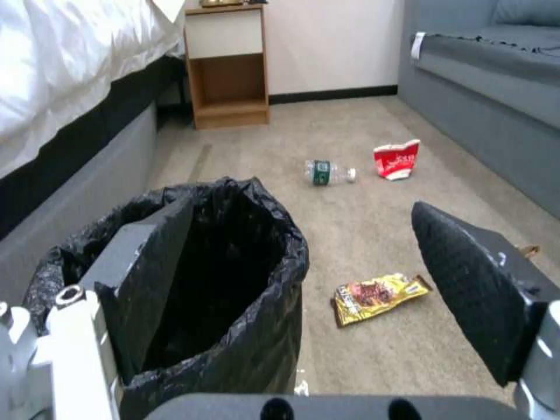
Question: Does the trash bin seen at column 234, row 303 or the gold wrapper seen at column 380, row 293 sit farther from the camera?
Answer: The gold wrapper.

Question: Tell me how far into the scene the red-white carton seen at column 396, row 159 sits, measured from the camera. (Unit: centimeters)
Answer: 100 cm.

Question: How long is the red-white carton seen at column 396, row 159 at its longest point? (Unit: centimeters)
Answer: 15 cm.

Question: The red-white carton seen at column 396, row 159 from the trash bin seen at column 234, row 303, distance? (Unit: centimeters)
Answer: 78 cm.

